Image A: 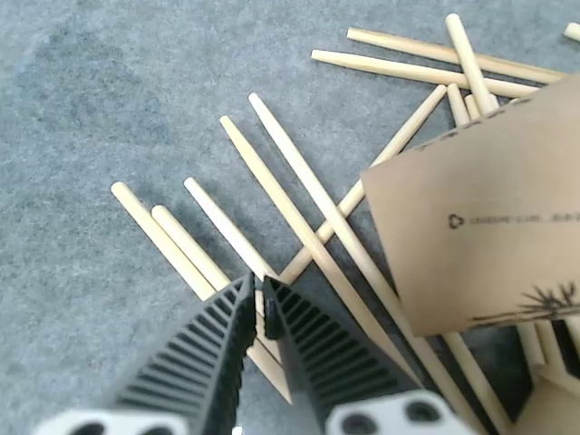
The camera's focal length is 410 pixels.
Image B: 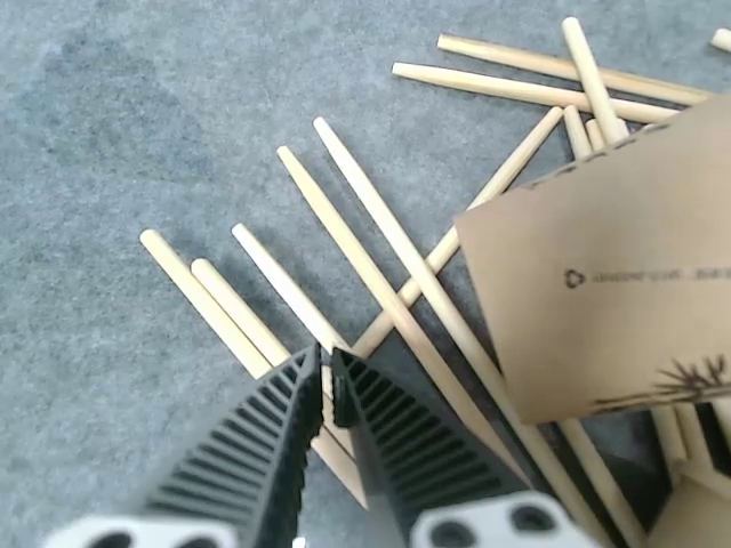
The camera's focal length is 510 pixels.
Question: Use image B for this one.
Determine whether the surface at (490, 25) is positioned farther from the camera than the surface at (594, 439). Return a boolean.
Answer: true

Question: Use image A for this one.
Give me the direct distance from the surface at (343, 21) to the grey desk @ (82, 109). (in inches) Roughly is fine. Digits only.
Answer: 4

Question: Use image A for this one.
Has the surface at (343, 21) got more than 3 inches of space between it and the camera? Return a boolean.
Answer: true

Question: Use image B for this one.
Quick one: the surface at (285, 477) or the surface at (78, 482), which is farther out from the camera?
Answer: surface at (78, 482)

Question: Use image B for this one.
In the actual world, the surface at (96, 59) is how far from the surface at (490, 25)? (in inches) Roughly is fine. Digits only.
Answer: 5

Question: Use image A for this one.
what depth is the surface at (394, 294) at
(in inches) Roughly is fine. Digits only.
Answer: 6

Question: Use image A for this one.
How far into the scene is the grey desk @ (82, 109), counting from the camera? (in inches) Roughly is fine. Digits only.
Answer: 6

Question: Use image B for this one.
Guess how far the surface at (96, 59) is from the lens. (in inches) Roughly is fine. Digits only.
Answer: 6

